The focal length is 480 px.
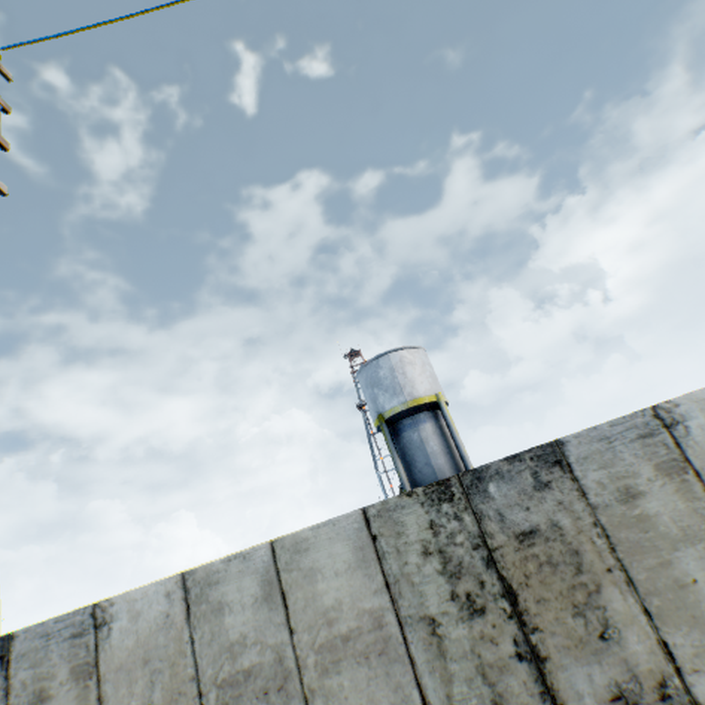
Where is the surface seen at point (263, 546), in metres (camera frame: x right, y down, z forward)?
(-1.13, 2.40, 6.06)

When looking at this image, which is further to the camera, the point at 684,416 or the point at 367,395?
the point at 367,395

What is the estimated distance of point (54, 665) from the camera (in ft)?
19.5

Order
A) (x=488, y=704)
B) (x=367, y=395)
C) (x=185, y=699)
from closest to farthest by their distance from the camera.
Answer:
1. (x=488, y=704)
2. (x=185, y=699)
3. (x=367, y=395)

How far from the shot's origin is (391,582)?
5690mm

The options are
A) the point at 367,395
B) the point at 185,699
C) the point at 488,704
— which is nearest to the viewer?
the point at 488,704

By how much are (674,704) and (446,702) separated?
2144 millimetres

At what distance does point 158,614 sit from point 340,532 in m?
2.46

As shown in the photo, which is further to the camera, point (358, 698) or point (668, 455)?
point (668, 455)

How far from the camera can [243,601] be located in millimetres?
5863

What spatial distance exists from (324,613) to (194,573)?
5.62 feet

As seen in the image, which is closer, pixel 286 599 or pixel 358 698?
pixel 358 698

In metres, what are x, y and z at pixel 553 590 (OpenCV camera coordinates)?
(2.15, 2.55, 5.42)

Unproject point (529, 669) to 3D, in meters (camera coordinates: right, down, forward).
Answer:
(1.80, 3.24, 5.20)

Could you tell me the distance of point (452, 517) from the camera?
5828mm

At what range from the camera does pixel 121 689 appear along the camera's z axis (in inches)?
226

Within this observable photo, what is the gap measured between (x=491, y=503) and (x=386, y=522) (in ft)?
4.11

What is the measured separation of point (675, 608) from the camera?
205 inches

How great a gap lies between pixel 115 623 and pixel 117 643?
21cm

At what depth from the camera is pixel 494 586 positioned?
5.52 meters

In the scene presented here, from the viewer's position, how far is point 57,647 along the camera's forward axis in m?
6.02

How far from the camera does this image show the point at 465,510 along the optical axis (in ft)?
19.1

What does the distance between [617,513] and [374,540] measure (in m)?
2.74
